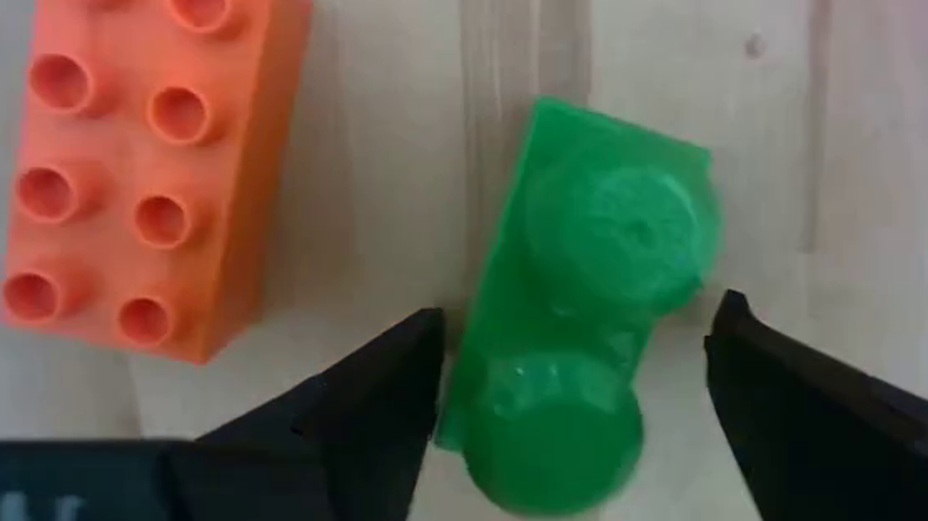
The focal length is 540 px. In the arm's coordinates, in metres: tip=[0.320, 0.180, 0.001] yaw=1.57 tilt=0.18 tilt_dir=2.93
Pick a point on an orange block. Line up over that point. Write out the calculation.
Orange block: pixel (139, 167)
Spot straight below the gripper: (568, 328)
Gap right in the image ≈ -0.070 m
Gap up in the image ≈ 0.033 m
Image right, in the arm's axes = (cos(yaw), sin(yaw)) = (cos(1.57), sin(1.57)) = (0.001, 1.000)
Image up, in the arm's axes = (-sin(yaw), cos(yaw)) = (-1.000, 0.001)
Move = gap right × image right + gap up × image up = -0.070 × (0.001, 1.000) + 0.033 × (-1.000, 0.001) = (-0.033, -0.070) m
New position = tip + move = (0.320, 0.180) + (-0.033, -0.070) = (0.287, 0.110) m
Distance to move = √((-0.033)² + (-0.070)²) = 0.077 m
Already lined up (within 0.02 m)? 0.077 ≥ 0.02, so no
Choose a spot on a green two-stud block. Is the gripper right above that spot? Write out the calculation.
Green two-stud block: pixel (590, 268)
Spot straight below the gripper: (568, 328)
Gap right in the image ≈ -0.002 m
Gap up in the image ≈ 0.020 m
Image right, in the arm's axes = (cos(yaw), sin(yaw)) = (cos(1.57), sin(1.57)) = (0.001, 1.000)
Image up, in the arm's axes = (-sin(yaw), cos(yaw)) = (-1.000, 0.001)
Move = gap right × image right + gap up × image up = -0.002 × (0.001, 1.000) + 0.020 × (-1.000, 0.001) = (-0.020, -0.002) m
New position = tip + move = (0.320, 0.180) + (-0.020, -0.002) = (0.300, 0.178) m
Distance to move = √((-0.020)² + (-0.002)²) = 0.02010 m
Lined up (within 0.02 m)? 0.02010 ≥ 0.02, so no
